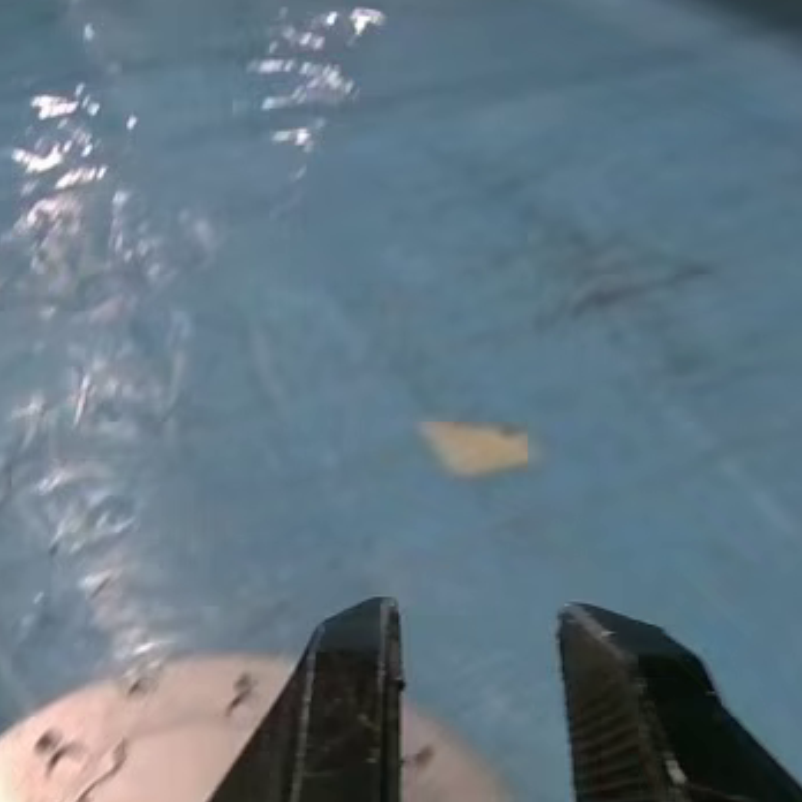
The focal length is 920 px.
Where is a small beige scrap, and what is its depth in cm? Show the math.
Pixel: (475, 450)
Endpoints: (434, 449), (528, 449)
Size in pixels = 528 - 434 = 94 px
True size: about 2.5 cm
Distance = focal length * true size / size in pixels = 920 * 2.5 / 94 = 24.5 cm
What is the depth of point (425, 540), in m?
0.227
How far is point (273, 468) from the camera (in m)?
0.247
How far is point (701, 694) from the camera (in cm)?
7.9
